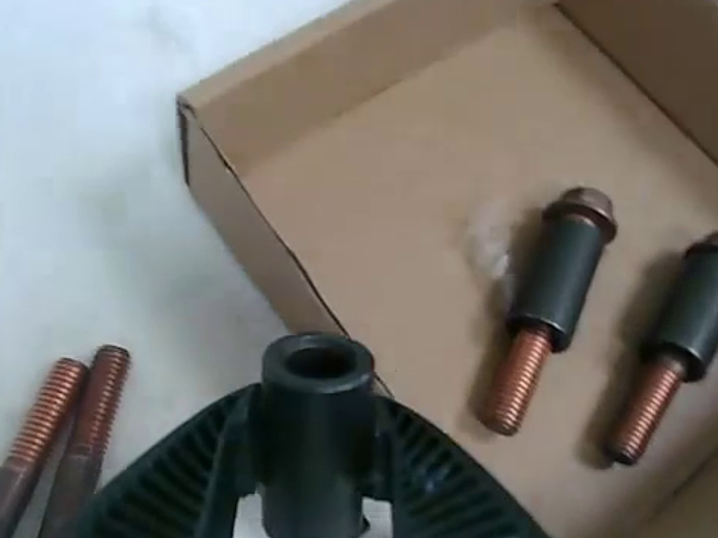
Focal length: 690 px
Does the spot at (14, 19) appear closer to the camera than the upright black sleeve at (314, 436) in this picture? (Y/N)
N
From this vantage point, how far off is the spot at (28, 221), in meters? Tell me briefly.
From the lens, the spot at (28, 221) is about 0.198m away.
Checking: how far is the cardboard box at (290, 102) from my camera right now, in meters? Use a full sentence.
The estimated depth of the cardboard box at (290, 102) from the camera is 0.216m.
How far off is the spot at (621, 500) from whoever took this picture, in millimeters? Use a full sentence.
In camera coordinates, the spot at (621, 500) has a depth of 210mm.
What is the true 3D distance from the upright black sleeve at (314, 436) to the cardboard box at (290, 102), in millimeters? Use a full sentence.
A string stretched from the upright black sleeve at (314, 436) to the cardboard box at (290, 102) would measure 127mm.
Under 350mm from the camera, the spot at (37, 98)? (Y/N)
Y
